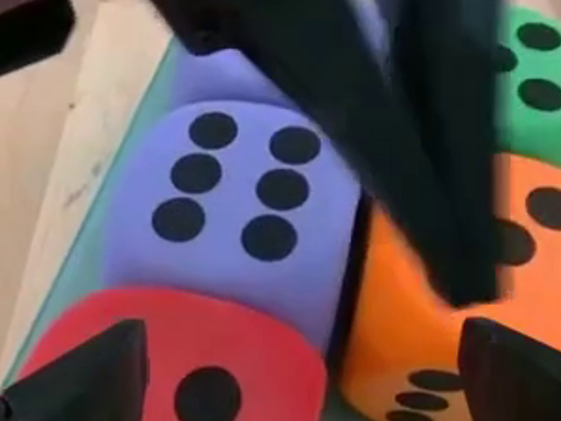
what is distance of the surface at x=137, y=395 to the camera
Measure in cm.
Maybe 9.5 centimetres.
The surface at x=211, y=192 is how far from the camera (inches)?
Estimated at 7.8 inches.
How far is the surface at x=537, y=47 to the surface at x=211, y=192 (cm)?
14.2 centimetres
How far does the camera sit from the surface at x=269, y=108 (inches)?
About 8.7 inches from the camera.
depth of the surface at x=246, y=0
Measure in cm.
Around 9.1 centimetres.
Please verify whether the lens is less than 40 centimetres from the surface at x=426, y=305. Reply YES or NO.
YES.
